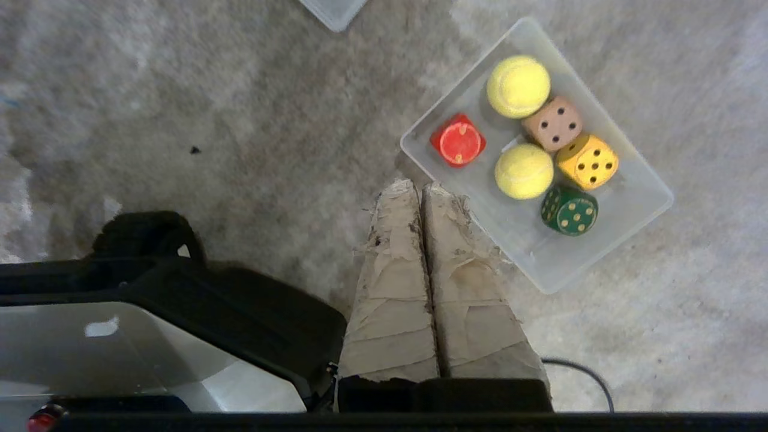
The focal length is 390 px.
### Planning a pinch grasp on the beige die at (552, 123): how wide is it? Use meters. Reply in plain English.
The physical width of the beige die at (552, 123) comes out to 0.051 m.

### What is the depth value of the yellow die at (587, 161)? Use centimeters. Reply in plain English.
Measured from the camera, the yellow die at (587, 161) is 42.9 cm away.

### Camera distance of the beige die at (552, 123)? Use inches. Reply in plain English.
The depth of the beige die at (552, 123) is 16.4 in.

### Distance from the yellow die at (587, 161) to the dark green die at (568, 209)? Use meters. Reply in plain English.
distance from the dark green die at (568, 209) to the yellow die at (587, 161) is roughly 0.059 m

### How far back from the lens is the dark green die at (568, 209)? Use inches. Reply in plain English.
The dark green die at (568, 209) has a depth from the camera of 17.7 in.

